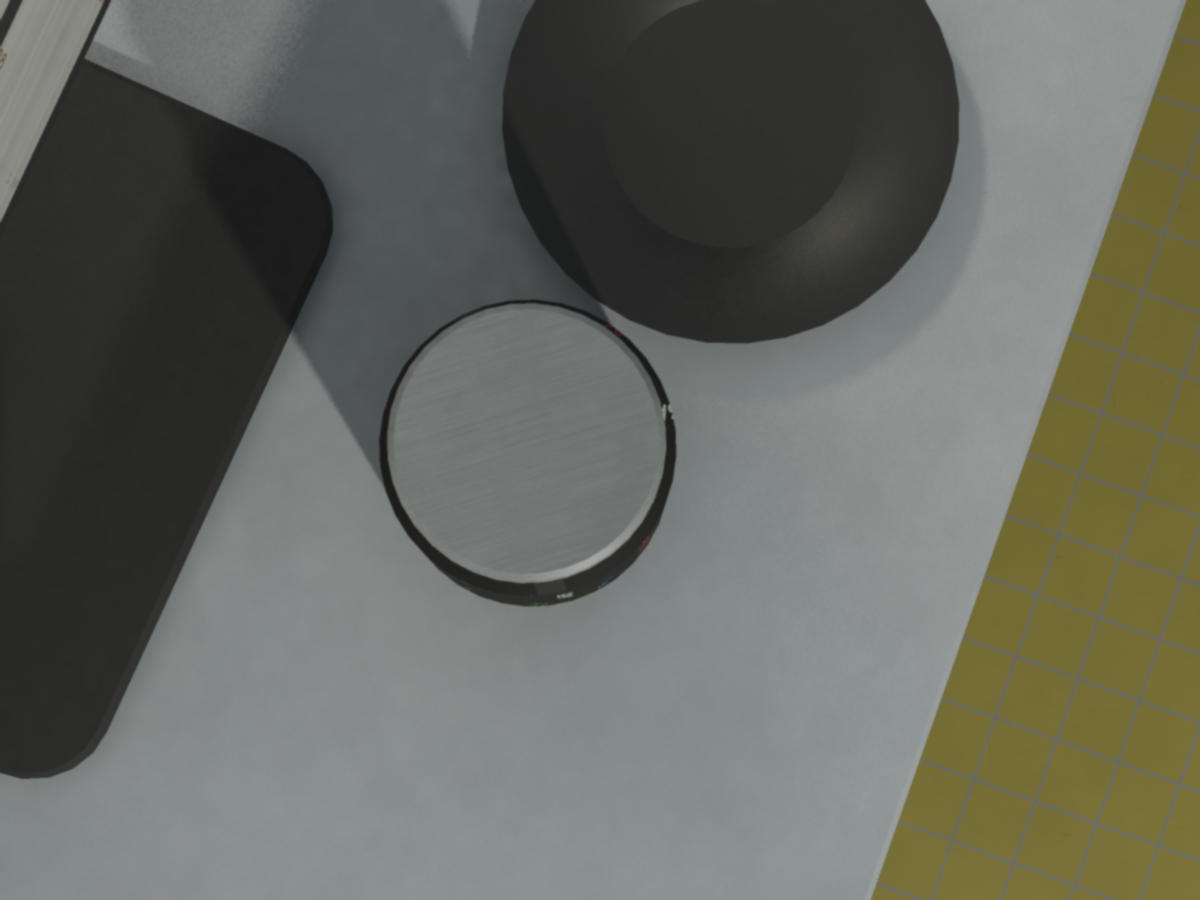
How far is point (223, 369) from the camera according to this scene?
107.0 centimetres

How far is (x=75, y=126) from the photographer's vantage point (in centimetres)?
107.7

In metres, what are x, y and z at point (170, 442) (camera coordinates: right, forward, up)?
(-0.137, 1.068, 0.002)

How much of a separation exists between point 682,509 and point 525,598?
0.306 feet

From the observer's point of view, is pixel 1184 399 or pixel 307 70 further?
pixel 1184 399

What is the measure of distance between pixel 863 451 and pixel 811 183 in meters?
0.088

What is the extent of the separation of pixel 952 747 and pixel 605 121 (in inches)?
33.00

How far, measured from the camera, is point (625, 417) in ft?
3.172

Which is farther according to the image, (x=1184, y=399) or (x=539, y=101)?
(x=1184, y=399)

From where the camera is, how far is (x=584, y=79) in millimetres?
1080

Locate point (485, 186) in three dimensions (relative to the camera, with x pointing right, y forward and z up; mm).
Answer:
(-37, 1086, 86)

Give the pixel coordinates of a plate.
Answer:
[730, 154]

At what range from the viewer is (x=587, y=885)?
106.6 cm

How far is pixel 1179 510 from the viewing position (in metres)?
1.864

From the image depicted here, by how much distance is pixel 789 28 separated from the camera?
1.086m

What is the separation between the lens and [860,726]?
107.1 cm

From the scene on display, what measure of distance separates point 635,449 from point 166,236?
0.197 meters
